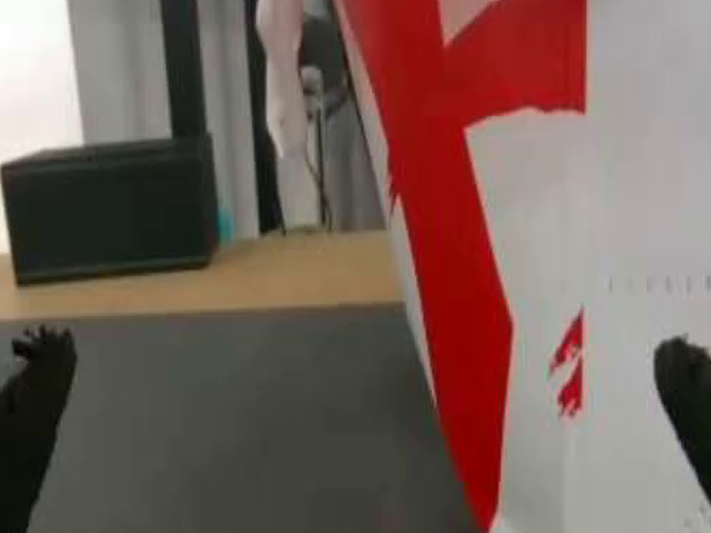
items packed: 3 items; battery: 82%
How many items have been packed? 3 items.
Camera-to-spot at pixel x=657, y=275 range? About 0.194 m
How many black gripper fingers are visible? Two.
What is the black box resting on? The light wooden surface.
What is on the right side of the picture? A large white surface with red markings, like a box or bag.
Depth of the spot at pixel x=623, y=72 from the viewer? About 0.190 m
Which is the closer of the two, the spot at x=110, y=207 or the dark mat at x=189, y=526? The dark mat
